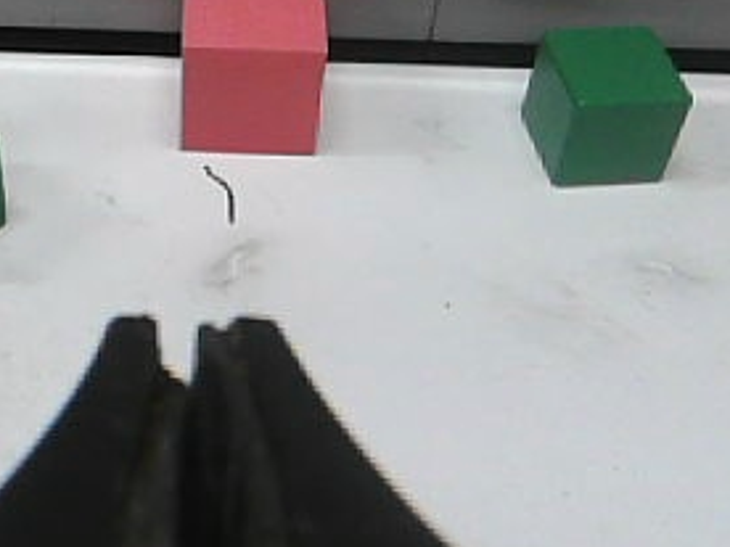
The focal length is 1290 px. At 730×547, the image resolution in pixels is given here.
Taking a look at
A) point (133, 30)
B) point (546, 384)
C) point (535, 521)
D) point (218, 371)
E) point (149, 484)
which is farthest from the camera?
point (133, 30)

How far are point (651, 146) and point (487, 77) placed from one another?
88 mm

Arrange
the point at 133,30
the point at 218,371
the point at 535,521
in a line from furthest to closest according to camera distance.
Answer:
the point at 133,30, the point at 535,521, the point at 218,371

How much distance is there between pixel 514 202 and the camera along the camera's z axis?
55.9 centimetres

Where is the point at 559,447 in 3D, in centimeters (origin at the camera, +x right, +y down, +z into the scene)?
(6.7, 6.0, 48.1)

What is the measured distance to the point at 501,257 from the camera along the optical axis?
0.54m

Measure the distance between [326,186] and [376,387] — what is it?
4.04 inches

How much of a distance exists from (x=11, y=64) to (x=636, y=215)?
0.28 meters

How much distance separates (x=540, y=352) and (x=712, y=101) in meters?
0.18

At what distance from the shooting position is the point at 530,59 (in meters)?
0.62

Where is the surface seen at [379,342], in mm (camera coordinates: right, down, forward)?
(5, 26, 502)

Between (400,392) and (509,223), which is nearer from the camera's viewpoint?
(400,392)

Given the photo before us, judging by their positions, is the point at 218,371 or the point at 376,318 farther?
the point at 376,318

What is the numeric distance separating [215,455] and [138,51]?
1.667 feet

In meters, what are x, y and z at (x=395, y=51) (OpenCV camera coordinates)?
(0.015, -0.105, 0.612)

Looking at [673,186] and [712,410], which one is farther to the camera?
[673,186]

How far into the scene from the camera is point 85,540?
0.08 meters

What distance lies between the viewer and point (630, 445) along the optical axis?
0.49 m

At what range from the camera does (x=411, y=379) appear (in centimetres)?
49.2

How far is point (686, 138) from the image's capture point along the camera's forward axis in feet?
1.96

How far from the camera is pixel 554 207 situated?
1.834 ft

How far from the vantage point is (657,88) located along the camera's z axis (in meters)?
0.54

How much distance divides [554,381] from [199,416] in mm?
391
